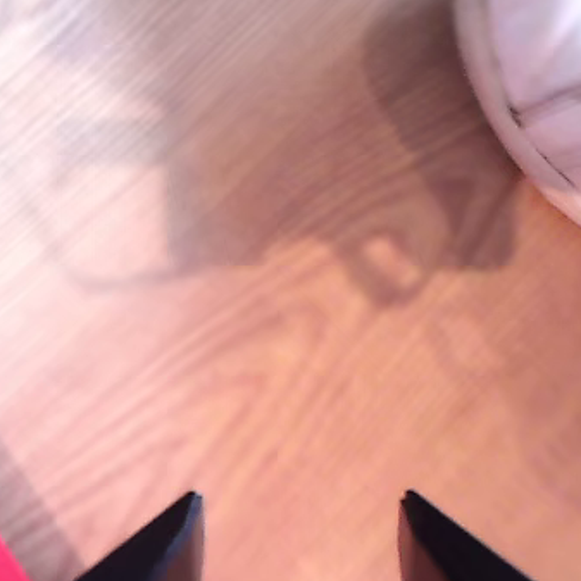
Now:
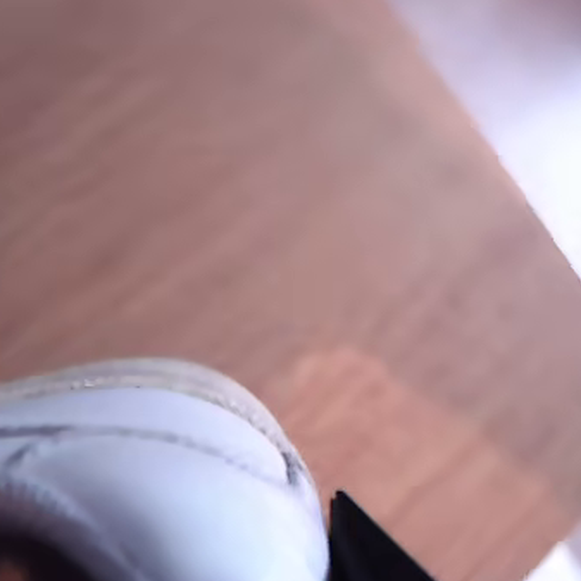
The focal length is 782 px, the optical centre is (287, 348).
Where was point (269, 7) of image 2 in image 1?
out of view
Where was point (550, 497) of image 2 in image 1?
out of view
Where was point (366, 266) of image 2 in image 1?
out of view
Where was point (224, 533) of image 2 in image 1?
moved
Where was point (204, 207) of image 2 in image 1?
out of view
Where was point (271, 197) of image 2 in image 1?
out of view
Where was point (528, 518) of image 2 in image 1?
out of view
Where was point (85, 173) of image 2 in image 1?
out of view
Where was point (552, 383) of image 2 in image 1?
out of view
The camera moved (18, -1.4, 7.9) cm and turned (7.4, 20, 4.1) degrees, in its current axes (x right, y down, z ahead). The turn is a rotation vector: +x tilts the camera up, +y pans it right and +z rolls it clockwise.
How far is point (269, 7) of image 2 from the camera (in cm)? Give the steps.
Match in image 1: out of view, so can't triangulate
Estimated depth ~ 26.7 cm
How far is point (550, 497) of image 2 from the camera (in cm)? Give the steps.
Match in image 1: out of view, so can't triangulate
Estimated depth ~ 28.5 cm
